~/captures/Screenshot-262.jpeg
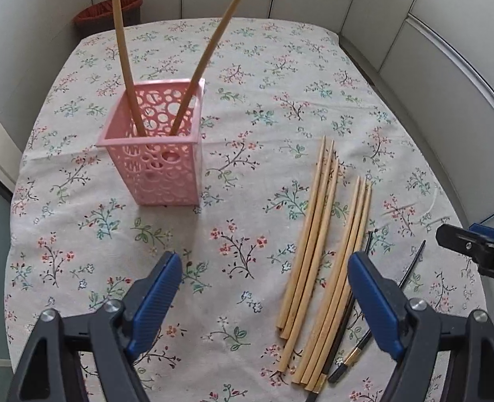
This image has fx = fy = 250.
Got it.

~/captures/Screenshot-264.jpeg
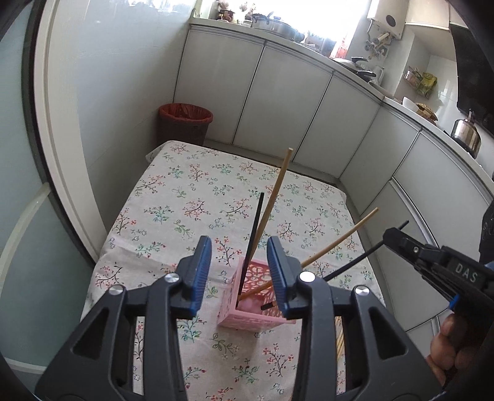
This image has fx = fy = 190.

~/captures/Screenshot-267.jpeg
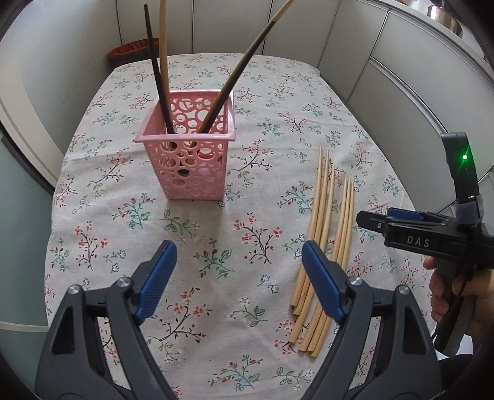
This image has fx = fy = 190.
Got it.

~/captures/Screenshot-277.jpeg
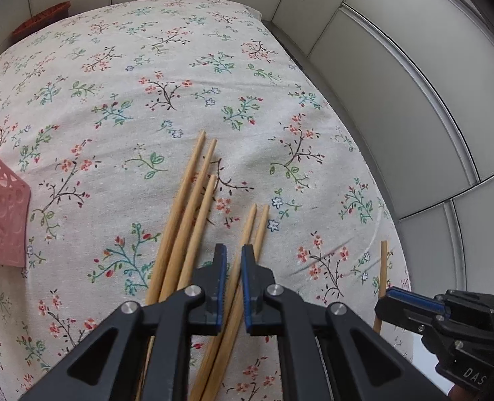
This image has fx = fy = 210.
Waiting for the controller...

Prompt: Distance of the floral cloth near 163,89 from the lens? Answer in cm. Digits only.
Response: 15.9

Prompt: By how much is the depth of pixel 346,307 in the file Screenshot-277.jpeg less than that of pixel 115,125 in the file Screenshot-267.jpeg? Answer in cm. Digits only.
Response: 19.5

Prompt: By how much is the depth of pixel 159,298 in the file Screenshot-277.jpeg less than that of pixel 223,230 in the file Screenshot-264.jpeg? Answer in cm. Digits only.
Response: 25.5

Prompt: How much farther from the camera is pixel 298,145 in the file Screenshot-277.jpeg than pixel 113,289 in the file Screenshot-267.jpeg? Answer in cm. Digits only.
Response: 11.8

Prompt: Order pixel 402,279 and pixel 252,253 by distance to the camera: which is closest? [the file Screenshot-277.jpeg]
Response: pixel 252,253

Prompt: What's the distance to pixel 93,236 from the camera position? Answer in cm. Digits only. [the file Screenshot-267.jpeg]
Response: 17.3

